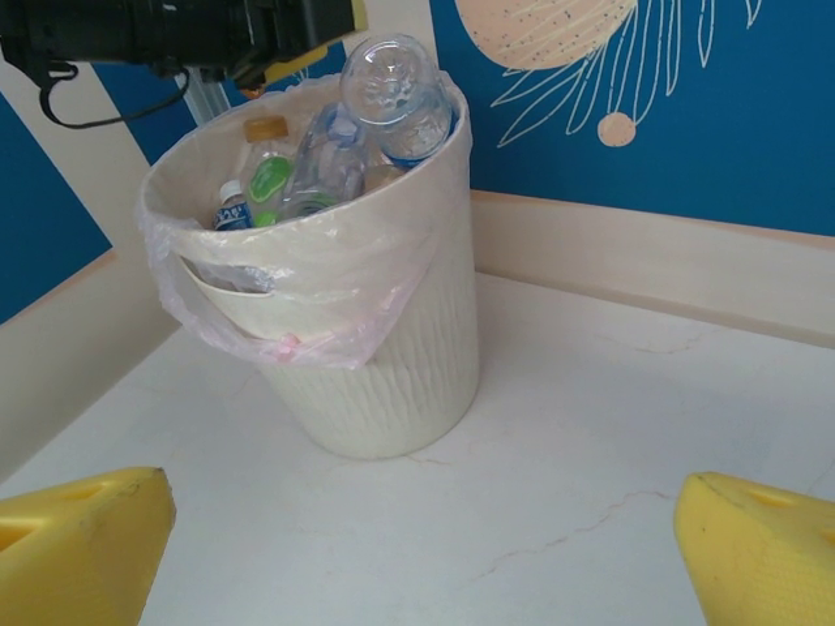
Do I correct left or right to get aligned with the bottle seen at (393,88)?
Easy: left.
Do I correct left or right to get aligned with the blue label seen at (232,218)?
Easy: left.
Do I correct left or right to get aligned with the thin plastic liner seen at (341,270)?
Easy: left.
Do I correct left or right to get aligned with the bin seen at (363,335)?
Easy: left.
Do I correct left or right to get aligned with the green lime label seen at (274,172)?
Easy: left.
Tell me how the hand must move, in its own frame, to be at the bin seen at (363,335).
In the gripper frame, the offset from the fingertips to the bin seen at (363,335) is 4.1 cm left, 11.0 cm down and 25.7 cm forward.
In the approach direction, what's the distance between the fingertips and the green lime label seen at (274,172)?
I'd say 33.9 cm.
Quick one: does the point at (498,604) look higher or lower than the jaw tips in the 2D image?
The point at (498,604) is lower in the 2D image.
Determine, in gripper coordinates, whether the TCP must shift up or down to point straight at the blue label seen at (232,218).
In the gripper frame, pointing straight at the blue label seen at (232,218) requires the gripper to move down.
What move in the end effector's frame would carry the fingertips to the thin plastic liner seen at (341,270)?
Shift 5.2 cm left, 5.3 cm down and 24.0 cm forward.
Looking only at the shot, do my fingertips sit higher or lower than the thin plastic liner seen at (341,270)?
In the shot, the fingertips appear lower than the thin plastic liner seen at (341,270).
